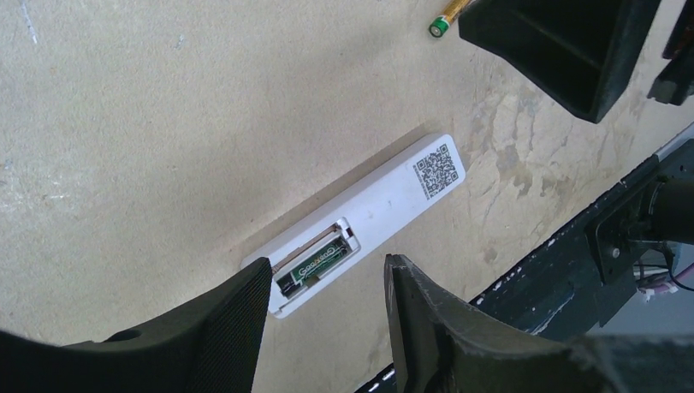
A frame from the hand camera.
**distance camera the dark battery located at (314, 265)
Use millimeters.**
205 mm

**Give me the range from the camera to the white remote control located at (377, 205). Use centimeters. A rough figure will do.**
21 cm

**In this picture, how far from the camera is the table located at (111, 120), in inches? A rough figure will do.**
7 in

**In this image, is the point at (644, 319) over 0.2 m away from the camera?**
Yes

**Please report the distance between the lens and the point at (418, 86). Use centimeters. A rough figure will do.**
24 cm

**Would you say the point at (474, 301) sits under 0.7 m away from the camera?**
Yes

